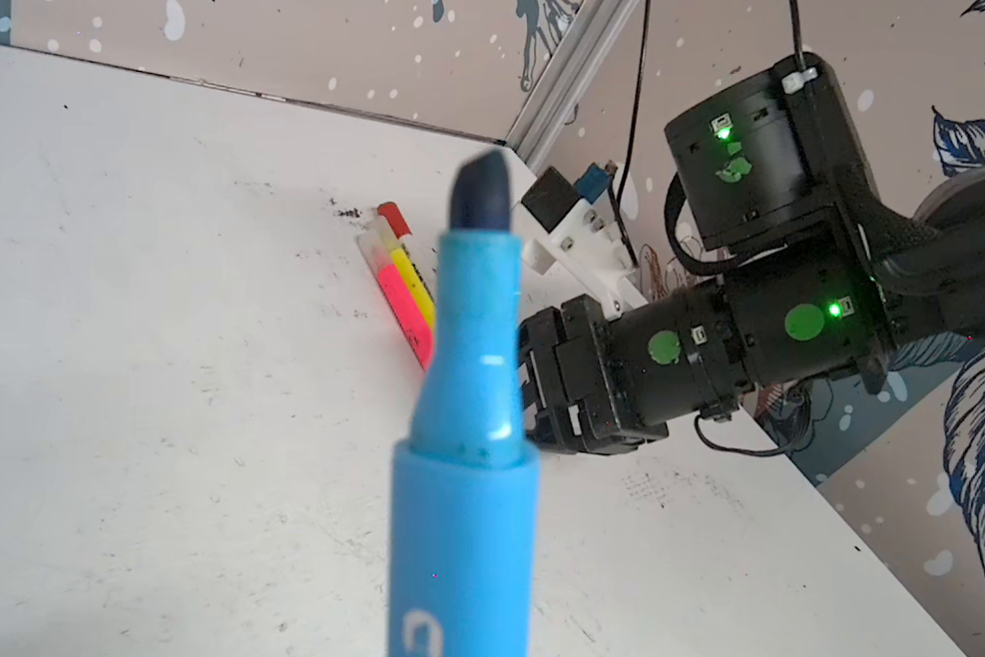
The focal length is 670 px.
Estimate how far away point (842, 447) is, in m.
0.664
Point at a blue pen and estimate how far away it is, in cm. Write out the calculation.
Pixel: (468, 462)
Endpoints: (389, 588), (529, 593)
Size in pixels = sqrt((529 - 389)^2 + (593 - 588)^2) = 140 px
True size: about 1.3 cm
Distance from the camera = focal length * true size / size in pixels = 670 * 1.3 / 140 = 6.2 cm
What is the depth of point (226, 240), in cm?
42.2
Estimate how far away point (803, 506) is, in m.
0.587
